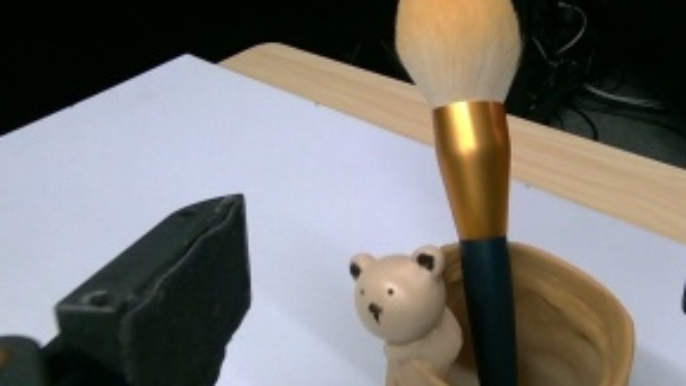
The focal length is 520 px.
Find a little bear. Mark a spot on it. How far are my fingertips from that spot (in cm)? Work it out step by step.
Where the fingertips would meet: at (456, 209), depth ≈ 11.2 cm
Little bear: at (400, 294), depth ≈ 14.5 cm
Ahead = object depth − fingertip depth = 14.5 − 11.2 = 3.3 cm
Right of the fingertips ≈ -1.3 cm
Down from the fingertips ≈ 2.6 cm
Distance = √(ahead² + right² + down²) = √(3.3² + (-1.3)² + 2.6²) = 4.4 cm
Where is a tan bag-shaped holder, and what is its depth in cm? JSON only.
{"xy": [573, 323], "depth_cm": 18.4}
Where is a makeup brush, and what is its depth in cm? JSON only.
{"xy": [455, 17], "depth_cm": 16.2}
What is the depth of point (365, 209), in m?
0.326
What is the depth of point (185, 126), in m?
0.423
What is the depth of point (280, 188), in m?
0.350
